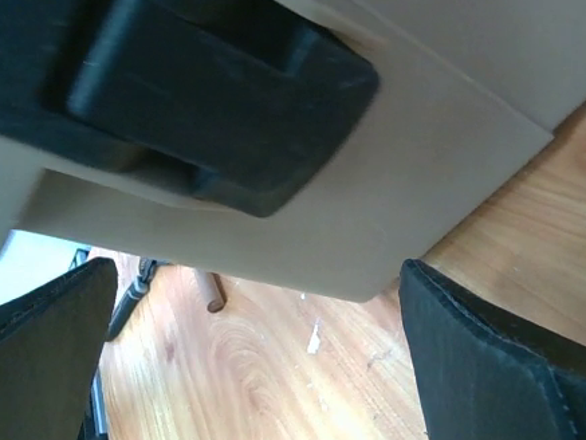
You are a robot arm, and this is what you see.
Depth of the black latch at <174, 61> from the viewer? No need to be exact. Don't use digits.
Ten centimetres.
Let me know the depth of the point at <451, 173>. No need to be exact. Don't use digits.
Eighteen centimetres.
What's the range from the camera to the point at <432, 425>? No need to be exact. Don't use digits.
Twelve centimetres.
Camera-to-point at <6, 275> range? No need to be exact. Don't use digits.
Seventy-four centimetres.
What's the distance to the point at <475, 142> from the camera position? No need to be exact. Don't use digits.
Seventeen centimetres.
